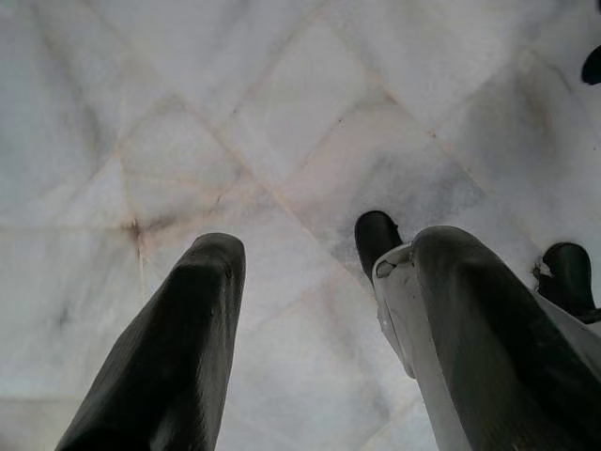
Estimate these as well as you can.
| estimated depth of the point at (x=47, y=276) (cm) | 66.5 |
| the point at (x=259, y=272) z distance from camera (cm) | 63.6 |
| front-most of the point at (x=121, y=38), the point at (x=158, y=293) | point at (x=158, y=293) |
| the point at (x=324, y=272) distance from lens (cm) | 63.4 |
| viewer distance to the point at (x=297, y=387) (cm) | 63.6 |
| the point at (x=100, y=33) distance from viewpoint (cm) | 63.6 |
